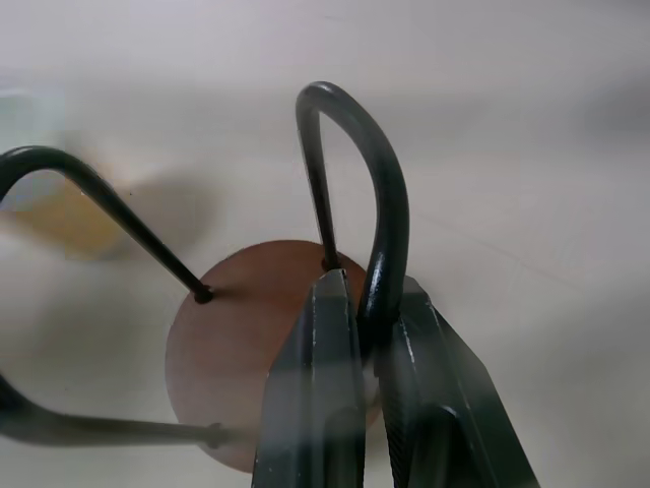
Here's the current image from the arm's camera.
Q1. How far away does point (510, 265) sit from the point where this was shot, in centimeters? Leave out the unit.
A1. 22

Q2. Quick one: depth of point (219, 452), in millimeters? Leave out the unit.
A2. 134

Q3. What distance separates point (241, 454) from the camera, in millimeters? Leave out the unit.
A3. 130

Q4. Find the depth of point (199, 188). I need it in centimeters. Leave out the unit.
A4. 28

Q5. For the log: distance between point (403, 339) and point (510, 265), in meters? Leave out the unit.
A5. 0.18

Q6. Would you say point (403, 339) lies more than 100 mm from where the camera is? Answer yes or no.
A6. No.

